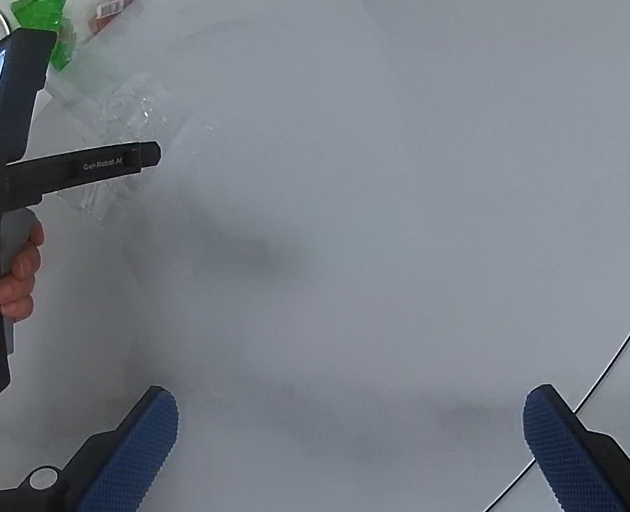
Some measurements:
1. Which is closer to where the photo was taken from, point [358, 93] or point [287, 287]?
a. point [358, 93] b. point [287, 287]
b.
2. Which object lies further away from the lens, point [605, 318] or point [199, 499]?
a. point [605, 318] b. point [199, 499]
b.
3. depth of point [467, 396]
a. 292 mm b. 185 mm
b.
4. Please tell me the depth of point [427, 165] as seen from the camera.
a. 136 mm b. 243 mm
b.
